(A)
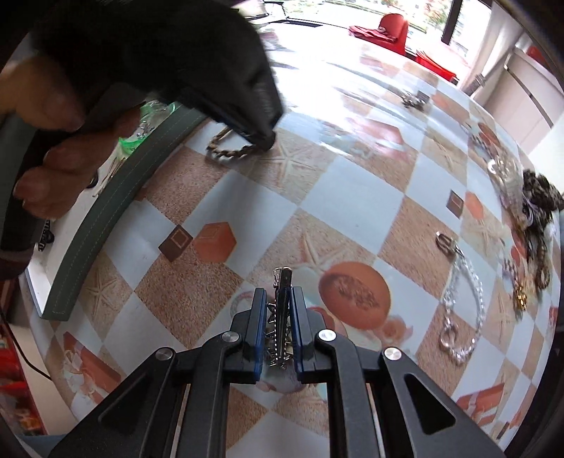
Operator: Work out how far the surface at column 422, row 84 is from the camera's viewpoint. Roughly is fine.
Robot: Approx. 21 cm
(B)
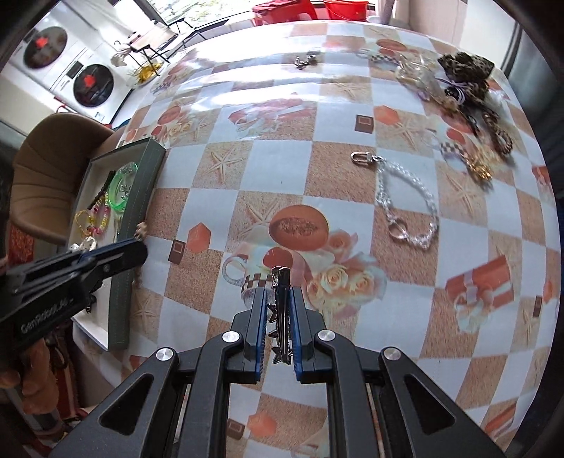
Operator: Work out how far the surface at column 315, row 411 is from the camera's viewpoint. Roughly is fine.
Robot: Approx. 15 cm
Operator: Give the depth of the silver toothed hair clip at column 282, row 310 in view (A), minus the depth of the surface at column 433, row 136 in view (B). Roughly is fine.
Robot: -6 cm
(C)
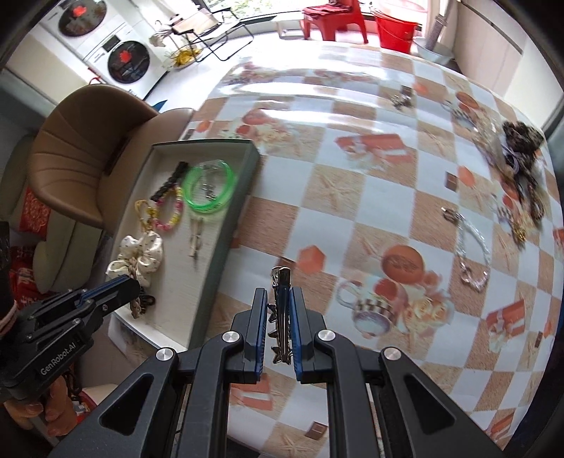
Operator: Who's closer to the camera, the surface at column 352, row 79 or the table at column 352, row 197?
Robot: The table at column 352, row 197
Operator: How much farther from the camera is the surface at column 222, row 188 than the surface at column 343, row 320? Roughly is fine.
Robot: Approx. 7 cm
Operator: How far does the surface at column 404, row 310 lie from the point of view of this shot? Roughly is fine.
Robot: Approx. 20 cm
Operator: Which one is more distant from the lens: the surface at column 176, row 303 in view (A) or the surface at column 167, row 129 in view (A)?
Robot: The surface at column 167, row 129 in view (A)
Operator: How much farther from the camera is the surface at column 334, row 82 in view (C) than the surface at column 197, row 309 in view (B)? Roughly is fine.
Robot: 9 cm
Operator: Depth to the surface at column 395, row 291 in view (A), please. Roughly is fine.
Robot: Approx. 13 cm
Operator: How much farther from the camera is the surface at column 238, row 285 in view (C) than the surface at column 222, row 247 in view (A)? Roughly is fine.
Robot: 10 cm
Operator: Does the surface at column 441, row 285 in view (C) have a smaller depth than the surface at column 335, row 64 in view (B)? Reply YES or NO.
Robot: YES
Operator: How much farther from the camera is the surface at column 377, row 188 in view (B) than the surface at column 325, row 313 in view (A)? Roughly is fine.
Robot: 5 cm
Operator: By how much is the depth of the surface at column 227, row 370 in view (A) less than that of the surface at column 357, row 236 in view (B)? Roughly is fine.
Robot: 11 cm
